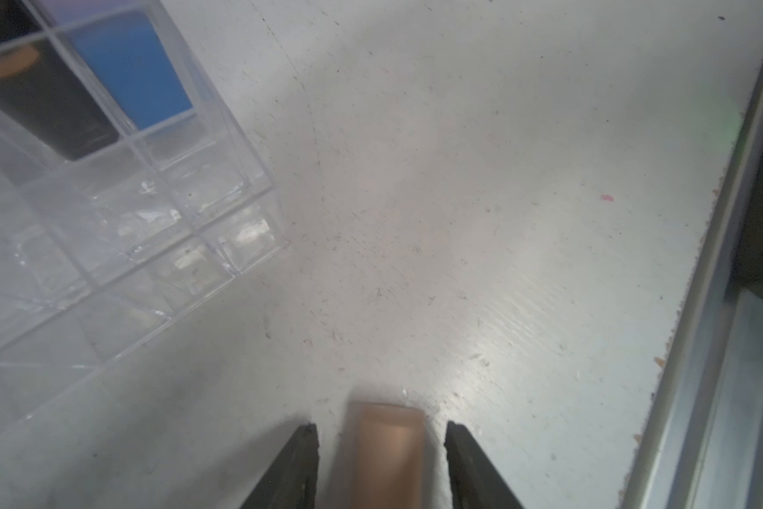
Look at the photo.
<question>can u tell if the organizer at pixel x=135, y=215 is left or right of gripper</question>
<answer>Left.</answer>
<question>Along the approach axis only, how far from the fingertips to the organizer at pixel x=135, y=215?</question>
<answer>4.4 cm.</answer>
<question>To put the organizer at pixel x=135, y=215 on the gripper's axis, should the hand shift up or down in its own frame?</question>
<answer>Up.</answer>
